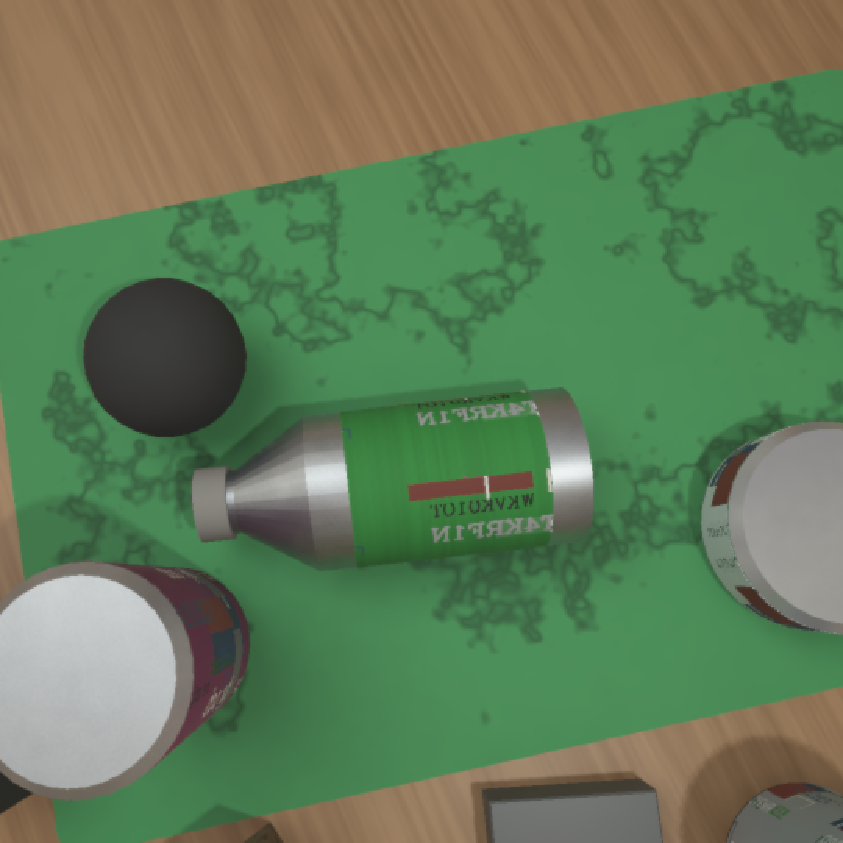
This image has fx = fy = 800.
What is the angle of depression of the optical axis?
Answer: About 78°.
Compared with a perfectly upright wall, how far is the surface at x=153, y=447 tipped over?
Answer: About 90°.
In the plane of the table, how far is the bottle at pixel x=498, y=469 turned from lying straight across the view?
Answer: About 7°.
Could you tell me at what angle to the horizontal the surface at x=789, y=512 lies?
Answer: About 0°.
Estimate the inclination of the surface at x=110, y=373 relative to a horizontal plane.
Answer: About 38°.
